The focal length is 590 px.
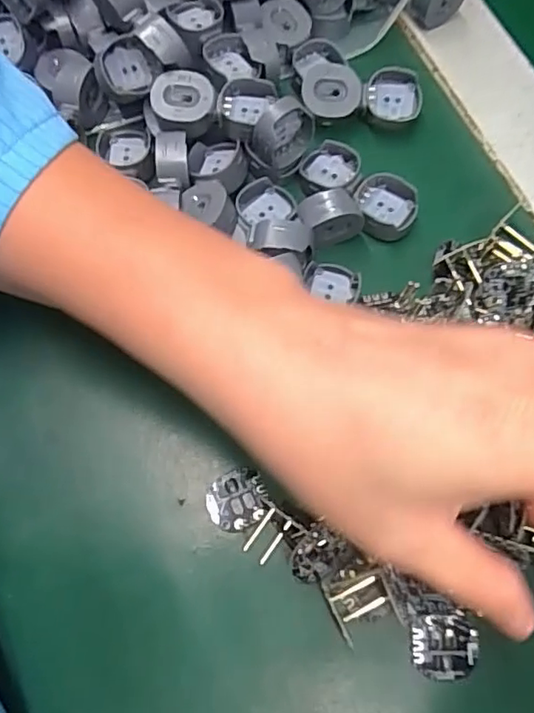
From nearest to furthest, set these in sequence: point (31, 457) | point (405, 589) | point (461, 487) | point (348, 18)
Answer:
1. point (461, 487)
2. point (405, 589)
3. point (31, 457)
4. point (348, 18)

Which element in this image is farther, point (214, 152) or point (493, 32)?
point (493, 32)

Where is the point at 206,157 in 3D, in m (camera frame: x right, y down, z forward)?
(-0.028, -0.093, 0.271)

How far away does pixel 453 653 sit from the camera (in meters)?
0.213

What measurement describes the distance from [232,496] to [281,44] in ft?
0.717

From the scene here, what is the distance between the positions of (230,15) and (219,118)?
0.063 meters

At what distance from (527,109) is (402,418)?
0.226 meters

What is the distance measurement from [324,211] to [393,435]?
12.8cm

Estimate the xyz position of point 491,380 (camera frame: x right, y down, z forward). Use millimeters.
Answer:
(54, 6, 140)

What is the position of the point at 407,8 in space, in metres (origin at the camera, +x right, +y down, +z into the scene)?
(0.073, -0.180, 0.302)

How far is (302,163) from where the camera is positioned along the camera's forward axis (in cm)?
27.1

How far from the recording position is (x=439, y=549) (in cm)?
15.8

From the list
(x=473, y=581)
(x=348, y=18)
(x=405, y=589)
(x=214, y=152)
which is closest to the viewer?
(x=473, y=581)

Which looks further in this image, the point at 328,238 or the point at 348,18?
the point at 348,18

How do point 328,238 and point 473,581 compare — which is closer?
point 473,581

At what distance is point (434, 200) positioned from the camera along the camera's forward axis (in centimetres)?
27.2

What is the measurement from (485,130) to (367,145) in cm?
5.9

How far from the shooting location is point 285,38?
0.289 m

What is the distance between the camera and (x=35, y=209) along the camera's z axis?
182 mm

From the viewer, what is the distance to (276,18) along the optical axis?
293mm

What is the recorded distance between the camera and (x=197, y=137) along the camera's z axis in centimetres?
26.9

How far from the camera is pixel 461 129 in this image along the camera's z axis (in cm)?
29.0

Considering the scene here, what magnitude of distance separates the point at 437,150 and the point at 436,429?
19.2 centimetres
